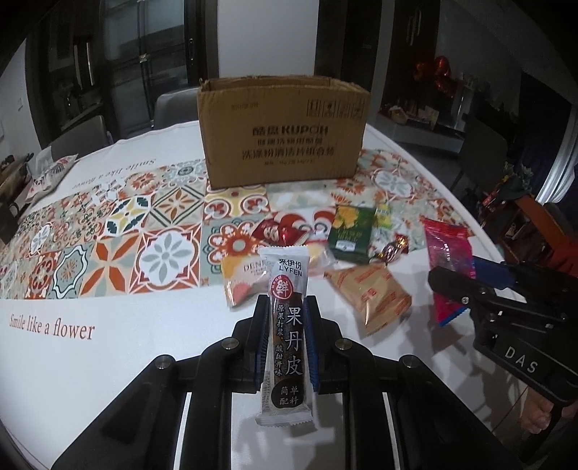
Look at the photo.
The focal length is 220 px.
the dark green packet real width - 47 millimeters
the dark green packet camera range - 242 millimeters
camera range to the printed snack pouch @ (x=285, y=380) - 91 millimeters
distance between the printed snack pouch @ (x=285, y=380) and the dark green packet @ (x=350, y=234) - 184 millimeters
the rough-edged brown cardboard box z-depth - 260 millimeters
